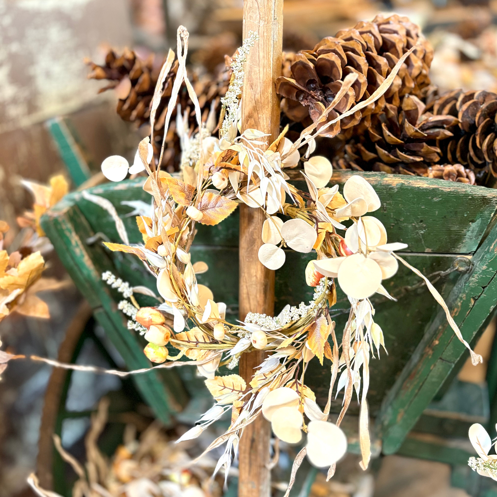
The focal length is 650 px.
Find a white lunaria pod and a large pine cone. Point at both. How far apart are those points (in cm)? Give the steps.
White lunaria pod: at (359, 276), depth ≈ 43.9 cm
Large pine cone: at (361, 60), depth ≈ 50.1 cm
Gap across the image ≈ 16.3 cm
Depth gap = 50.1 - 43.9 = 6.2 cm
Distance = sqrt(gap across the image^2 + depth gap^2) = sqrt(16.3^2 + 6.2^2) = 17.4 cm
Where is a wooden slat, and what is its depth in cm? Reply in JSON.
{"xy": [105, 306], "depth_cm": 64.6}
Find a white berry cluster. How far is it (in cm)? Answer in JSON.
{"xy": [236, 83], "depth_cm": 47.5}
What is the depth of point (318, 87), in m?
0.505
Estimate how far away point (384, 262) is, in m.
0.450
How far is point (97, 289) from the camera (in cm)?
63.2
